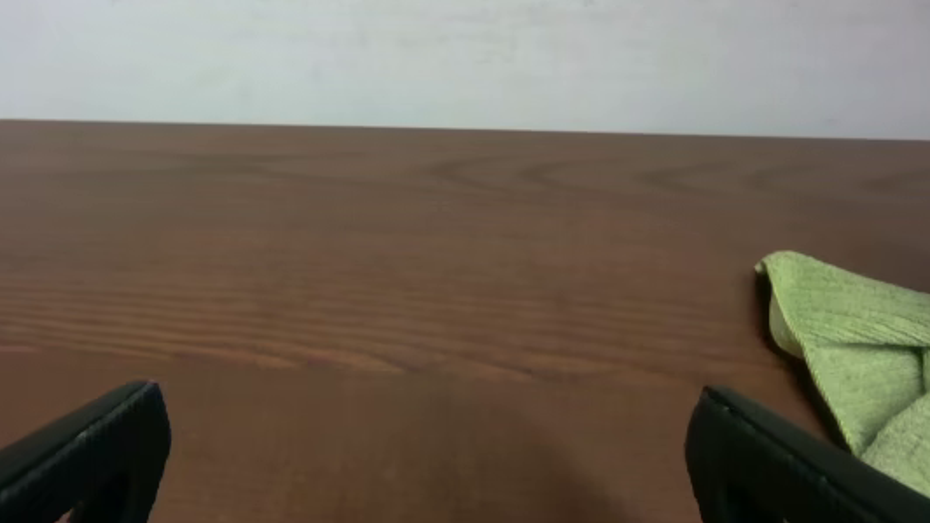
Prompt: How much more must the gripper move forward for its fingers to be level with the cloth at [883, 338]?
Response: approximately 19.7 cm

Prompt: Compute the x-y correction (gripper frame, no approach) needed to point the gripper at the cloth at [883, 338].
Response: 27.4 cm right; 14.3 cm down

